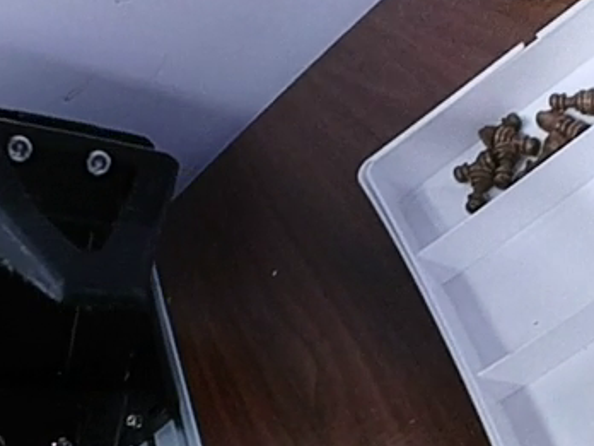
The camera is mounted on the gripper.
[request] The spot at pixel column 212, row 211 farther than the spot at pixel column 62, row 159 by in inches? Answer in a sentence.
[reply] The front-to-back separation from the spot at pixel column 62, row 159 back to the spot at pixel column 212, row 211 is 15.3 inches.
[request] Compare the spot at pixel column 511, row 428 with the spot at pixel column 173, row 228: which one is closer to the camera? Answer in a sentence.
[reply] Between the spot at pixel column 511, row 428 and the spot at pixel column 173, row 228, the one closer to the camera is the spot at pixel column 511, row 428.
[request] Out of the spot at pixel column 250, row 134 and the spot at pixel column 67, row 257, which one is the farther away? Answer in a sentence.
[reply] In this photo, of the spot at pixel column 250, row 134 and the spot at pixel column 67, row 257, the more distant one is the spot at pixel column 250, row 134.
